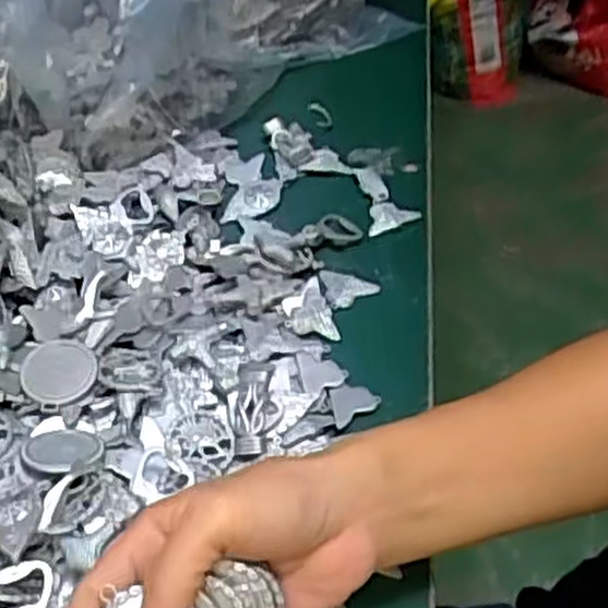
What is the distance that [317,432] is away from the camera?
0.440 m

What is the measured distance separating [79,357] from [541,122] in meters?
1.503

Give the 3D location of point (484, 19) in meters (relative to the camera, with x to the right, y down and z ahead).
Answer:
(0.356, -0.572, 1.813)

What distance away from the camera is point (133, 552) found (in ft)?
1.033

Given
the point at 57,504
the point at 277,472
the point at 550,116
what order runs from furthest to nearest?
the point at 550,116
the point at 57,504
the point at 277,472

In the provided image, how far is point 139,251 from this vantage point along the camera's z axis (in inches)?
20.46

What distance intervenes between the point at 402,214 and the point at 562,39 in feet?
4.641

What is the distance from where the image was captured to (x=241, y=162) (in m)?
0.591

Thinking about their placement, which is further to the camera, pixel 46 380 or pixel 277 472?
pixel 46 380

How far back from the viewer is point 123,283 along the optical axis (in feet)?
1.651

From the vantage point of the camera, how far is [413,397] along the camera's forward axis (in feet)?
1.502

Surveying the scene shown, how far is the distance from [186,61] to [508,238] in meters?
1.046

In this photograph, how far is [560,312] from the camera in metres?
1.505

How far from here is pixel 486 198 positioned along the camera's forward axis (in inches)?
66.50

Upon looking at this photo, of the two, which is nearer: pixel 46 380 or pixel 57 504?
pixel 57 504

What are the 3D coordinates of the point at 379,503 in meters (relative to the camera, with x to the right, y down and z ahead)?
(0.028, 0.077, 0.331)

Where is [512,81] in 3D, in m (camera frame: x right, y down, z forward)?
(0.444, -0.481, 1.954)

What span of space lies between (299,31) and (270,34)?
0.026 metres

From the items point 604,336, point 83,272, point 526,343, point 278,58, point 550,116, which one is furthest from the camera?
point 550,116

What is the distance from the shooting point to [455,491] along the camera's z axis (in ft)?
1.152

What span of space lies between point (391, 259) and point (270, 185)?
3.87 inches

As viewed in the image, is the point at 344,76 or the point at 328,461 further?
the point at 344,76

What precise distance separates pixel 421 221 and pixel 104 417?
238 mm
